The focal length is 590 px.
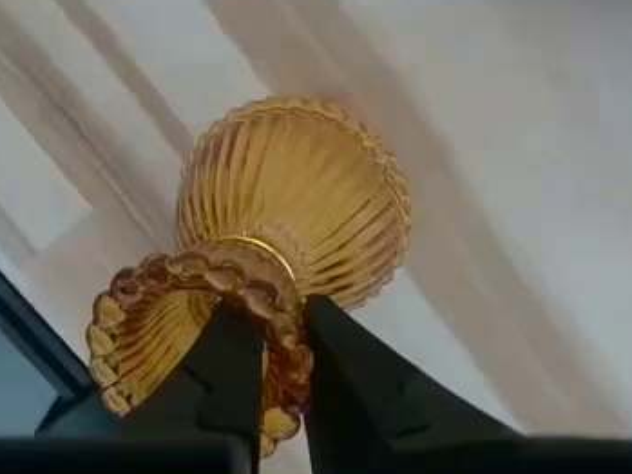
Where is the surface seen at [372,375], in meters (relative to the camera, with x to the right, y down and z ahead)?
(0.006, 0.017, 0.073)

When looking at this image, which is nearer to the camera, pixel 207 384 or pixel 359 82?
pixel 207 384

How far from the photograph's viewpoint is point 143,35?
0.213 metres

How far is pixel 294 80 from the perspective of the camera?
0.221m

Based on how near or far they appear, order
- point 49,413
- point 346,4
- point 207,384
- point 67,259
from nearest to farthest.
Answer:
1. point 207,384
2. point 346,4
3. point 67,259
4. point 49,413

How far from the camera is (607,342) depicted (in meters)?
0.261

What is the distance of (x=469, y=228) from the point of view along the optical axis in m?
0.243

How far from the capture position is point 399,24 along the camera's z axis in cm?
21.5

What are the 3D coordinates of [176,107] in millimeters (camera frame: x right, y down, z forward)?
(-54, -50, 223)

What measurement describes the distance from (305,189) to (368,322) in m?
0.140

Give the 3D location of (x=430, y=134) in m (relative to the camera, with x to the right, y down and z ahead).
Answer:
(0.042, -0.039, 0.229)

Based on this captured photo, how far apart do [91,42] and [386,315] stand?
0.533 feet

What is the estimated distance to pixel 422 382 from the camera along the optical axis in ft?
0.240

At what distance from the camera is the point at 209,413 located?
0.203 ft

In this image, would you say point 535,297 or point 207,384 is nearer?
point 207,384

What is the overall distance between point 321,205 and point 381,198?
15 millimetres

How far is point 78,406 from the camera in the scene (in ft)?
0.869

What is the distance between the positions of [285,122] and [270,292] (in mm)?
48

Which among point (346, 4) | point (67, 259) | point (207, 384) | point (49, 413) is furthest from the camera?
point (49, 413)

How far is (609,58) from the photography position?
221 mm

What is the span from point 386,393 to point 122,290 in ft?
0.183

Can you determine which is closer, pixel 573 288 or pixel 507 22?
pixel 507 22

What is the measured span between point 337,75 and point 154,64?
0.069 metres
